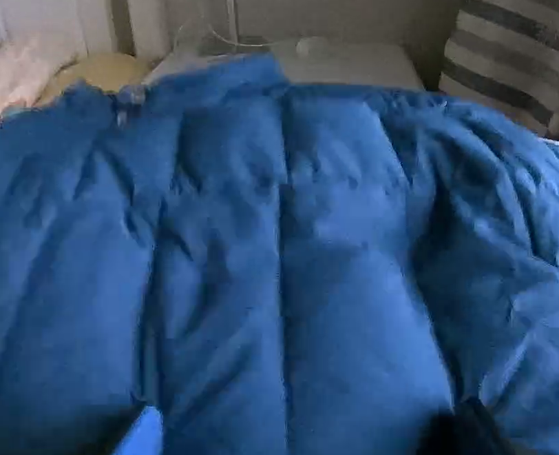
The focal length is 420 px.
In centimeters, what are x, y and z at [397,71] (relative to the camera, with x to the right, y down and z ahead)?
(21.8, -30.5, 75.8)

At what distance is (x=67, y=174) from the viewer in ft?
0.574

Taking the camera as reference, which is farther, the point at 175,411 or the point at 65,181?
the point at 65,181

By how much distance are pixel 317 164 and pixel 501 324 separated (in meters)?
0.093

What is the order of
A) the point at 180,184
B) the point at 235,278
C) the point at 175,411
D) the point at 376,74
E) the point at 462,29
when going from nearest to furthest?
the point at 175,411, the point at 235,278, the point at 180,184, the point at 462,29, the point at 376,74

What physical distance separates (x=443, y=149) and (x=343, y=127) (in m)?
0.046

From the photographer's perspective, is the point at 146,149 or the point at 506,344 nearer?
the point at 506,344

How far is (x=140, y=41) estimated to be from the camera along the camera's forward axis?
0.901 m

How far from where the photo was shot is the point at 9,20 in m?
0.844

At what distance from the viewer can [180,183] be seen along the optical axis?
168 mm

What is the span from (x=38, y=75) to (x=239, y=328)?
0.913m

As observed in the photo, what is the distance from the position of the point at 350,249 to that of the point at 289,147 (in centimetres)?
6.0

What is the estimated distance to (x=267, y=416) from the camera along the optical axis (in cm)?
10.3

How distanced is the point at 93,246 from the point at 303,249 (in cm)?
7.4

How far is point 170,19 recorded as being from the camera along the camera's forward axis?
0.895 metres

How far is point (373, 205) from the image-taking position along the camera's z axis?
16.1 cm

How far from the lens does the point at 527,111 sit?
596 mm

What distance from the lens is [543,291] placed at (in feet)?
0.421

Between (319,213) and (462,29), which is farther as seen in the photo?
(462,29)

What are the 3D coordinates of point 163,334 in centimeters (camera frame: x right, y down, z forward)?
(-3.5, 3.1, 12.3)

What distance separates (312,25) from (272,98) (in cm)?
79.3

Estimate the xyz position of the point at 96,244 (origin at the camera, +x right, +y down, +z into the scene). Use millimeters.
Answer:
(-65, 4, 141)

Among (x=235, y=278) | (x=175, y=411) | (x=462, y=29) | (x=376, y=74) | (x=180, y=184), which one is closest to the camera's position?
(x=175, y=411)
